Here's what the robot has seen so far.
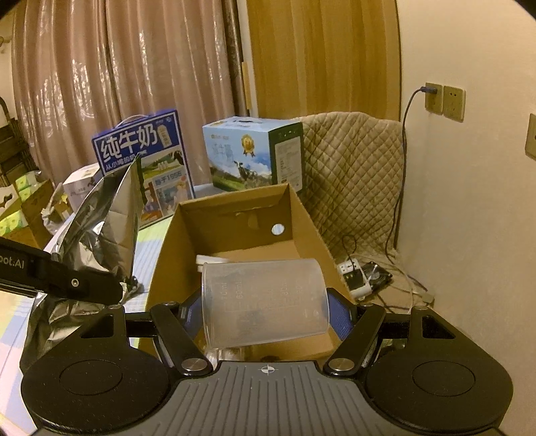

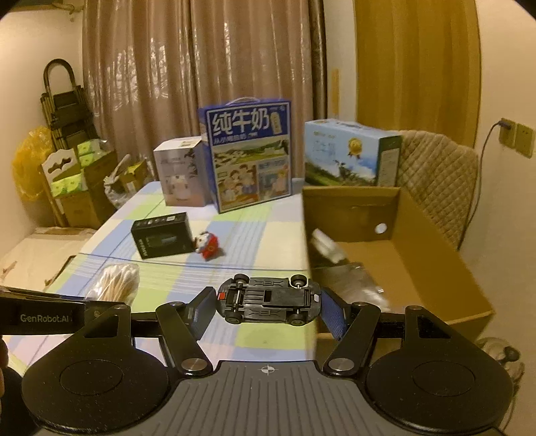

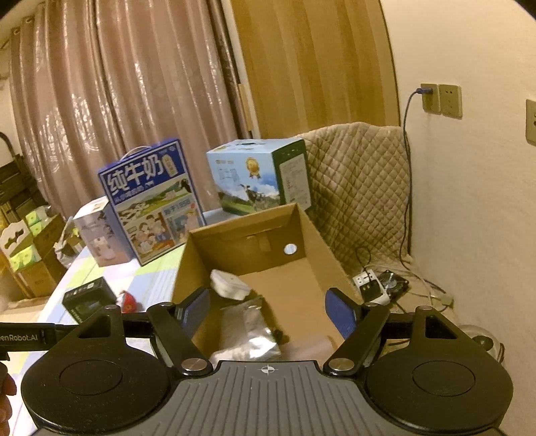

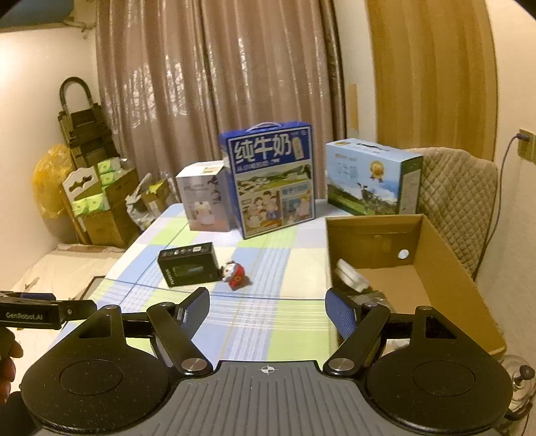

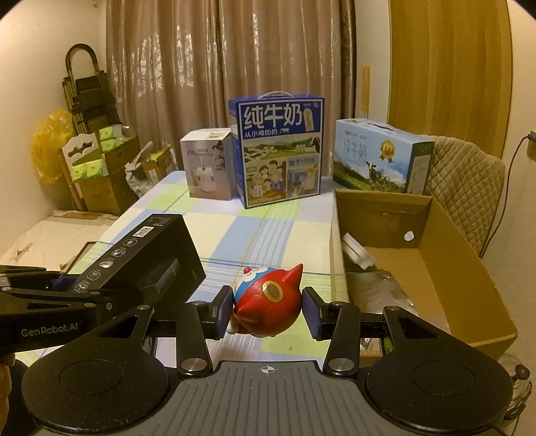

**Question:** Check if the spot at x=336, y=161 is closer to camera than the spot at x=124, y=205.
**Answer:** Yep.

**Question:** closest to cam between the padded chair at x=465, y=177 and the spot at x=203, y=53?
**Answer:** The padded chair at x=465, y=177.

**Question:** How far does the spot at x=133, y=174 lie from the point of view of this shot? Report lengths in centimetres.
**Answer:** 121.2 cm.

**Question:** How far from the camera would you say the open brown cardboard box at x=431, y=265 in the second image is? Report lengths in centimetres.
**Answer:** 34.1 cm.

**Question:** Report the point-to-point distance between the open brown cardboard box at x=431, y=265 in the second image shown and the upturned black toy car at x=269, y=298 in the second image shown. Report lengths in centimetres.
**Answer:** 33.7 cm.

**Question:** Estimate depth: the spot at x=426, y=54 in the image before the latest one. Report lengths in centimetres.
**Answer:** 51.9 cm.

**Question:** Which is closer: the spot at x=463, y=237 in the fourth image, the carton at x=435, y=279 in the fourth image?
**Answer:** The carton at x=435, y=279 in the fourth image.

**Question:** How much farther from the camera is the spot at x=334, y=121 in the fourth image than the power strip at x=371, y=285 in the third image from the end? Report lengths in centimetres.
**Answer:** 69.3 cm.

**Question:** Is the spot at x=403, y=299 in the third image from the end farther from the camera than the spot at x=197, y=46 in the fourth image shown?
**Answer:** Nope.

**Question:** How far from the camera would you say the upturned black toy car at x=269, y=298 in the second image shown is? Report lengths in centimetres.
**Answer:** 13.3 cm.

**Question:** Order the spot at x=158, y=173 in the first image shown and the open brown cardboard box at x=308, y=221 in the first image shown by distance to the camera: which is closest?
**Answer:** The open brown cardboard box at x=308, y=221 in the first image shown.

